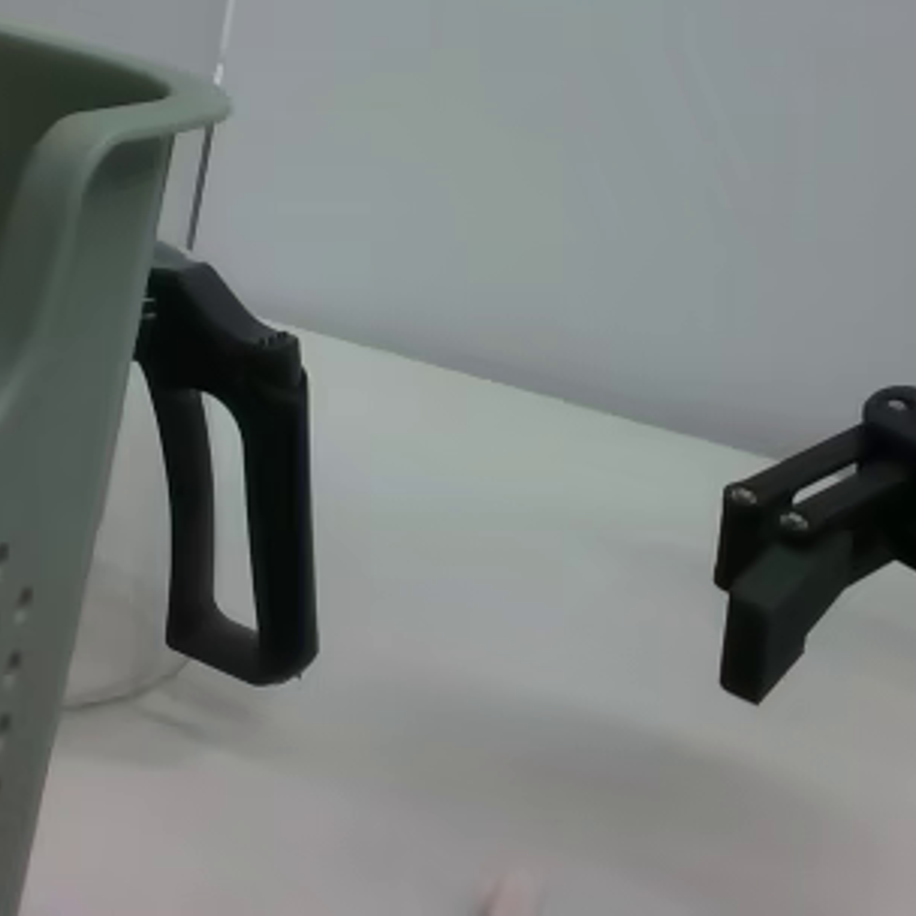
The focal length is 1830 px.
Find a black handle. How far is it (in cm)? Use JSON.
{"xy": [200, 345], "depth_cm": 46.2}
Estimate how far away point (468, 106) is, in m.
0.843
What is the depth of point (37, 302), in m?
0.231
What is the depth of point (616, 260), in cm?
83.1
